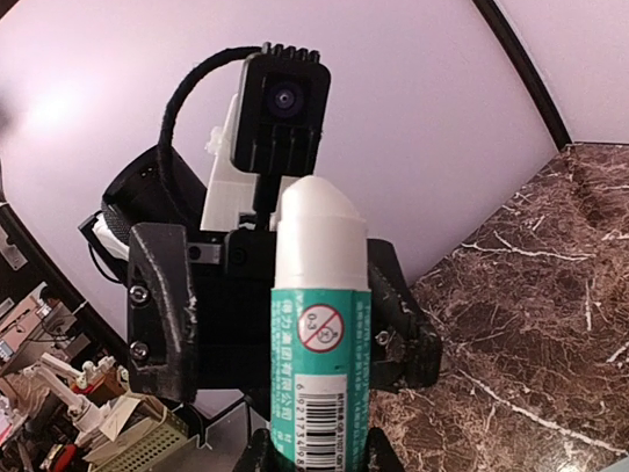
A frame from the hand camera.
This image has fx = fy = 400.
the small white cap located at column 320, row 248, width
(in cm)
2.0
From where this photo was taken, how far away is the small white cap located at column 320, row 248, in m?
0.084
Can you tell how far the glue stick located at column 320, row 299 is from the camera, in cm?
8.1
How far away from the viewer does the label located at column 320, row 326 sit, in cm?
8.0
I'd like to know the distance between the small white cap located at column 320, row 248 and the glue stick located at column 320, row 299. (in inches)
0.4
